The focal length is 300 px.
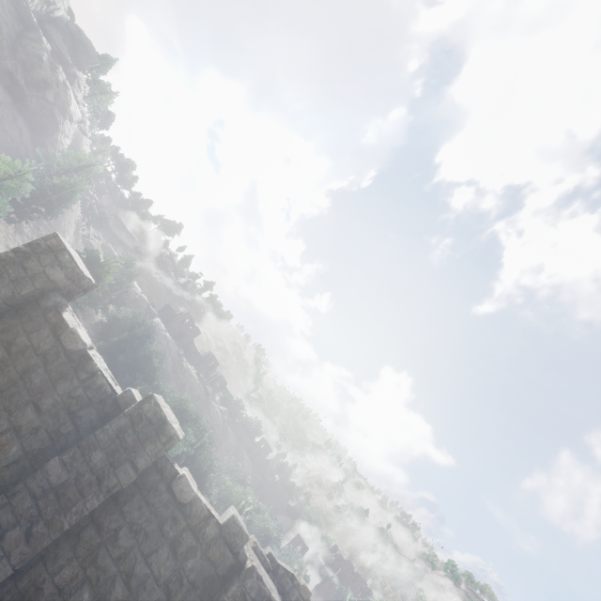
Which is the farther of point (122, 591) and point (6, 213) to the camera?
point (6, 213)

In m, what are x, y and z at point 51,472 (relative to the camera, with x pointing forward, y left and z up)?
(6.06, 5.03, -3.48)

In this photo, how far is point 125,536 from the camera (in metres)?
6.31

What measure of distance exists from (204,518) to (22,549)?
324cm

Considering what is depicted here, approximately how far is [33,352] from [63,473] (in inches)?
114

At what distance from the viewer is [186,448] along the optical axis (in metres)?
41.0

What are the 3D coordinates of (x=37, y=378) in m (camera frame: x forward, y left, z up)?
(6.91, 6.06, -1.80)

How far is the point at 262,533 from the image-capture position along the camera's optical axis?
199 feet

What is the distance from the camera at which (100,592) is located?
5.93 metres

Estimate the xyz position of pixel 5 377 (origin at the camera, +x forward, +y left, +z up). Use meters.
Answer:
(6.78, 6.66, -1.73)

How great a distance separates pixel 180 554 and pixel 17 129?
192ft

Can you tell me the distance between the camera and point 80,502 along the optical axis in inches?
237

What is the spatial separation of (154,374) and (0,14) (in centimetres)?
5229

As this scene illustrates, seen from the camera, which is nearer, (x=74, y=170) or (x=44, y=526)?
(x=44, y=526)

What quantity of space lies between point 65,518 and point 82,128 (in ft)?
243

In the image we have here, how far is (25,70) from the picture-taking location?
137 feet

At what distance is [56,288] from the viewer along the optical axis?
7676mm

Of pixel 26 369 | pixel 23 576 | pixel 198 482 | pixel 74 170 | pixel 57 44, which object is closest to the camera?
pixel 23 576

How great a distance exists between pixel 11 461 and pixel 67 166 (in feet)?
168

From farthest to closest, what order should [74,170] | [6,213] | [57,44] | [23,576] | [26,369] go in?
[57,44]
[74,170]
[6,213]
[26,369]
[23,576]

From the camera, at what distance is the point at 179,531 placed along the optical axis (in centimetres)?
657

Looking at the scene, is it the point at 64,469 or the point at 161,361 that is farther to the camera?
the point at 161,361

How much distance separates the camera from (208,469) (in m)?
46.6
